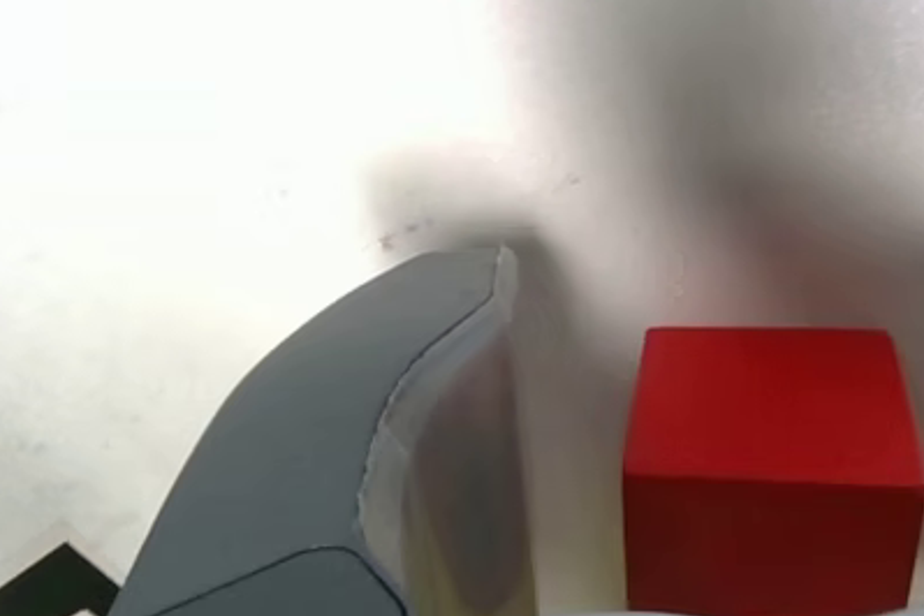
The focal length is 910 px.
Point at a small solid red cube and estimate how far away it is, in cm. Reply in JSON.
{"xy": [776, 489], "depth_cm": 12.0}
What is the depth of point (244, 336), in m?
0.177
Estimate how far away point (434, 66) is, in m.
0.140
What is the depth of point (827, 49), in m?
0.126
